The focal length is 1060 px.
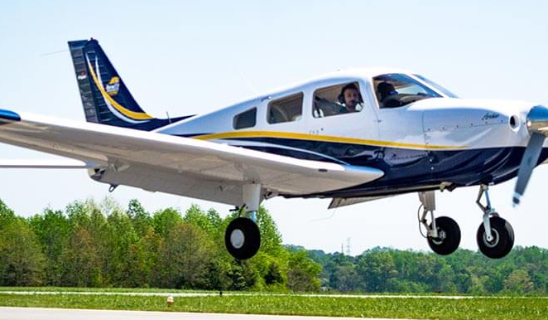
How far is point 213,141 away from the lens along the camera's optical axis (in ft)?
76.1

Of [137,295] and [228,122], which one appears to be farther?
[137,295]

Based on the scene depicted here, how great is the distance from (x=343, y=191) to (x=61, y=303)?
1141 cm

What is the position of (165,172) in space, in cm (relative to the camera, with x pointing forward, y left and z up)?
(2191, 224, -25)

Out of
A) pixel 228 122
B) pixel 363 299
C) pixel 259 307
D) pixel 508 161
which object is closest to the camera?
pixel 508 161

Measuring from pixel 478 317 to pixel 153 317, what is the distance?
303 inches

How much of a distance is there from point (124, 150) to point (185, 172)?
2008 millimetres

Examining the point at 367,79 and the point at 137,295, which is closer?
the point at 367,79

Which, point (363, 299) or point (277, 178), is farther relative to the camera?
point (363, 299)

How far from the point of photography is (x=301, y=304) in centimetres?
3075

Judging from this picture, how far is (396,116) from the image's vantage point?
20.0 meters

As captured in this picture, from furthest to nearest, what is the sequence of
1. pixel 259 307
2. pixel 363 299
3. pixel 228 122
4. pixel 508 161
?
pixel 363 299 > pixel 259 307 > pixel 228 122 > pixel 508 161

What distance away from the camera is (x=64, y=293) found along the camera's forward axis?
4016cm

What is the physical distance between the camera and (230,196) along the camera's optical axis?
22965mm

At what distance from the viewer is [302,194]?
884 inches

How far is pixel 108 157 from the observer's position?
2085 centimetres

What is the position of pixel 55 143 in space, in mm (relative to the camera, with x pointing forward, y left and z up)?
(18945, 3876, 303)

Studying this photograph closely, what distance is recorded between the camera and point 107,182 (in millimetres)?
22840

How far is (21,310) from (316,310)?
24.0 feet

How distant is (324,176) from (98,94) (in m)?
10.1

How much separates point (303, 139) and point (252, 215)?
2030 millimetres

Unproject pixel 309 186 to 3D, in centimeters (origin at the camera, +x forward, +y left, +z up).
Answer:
(2170, -72, -55)

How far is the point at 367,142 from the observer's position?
20.4 m
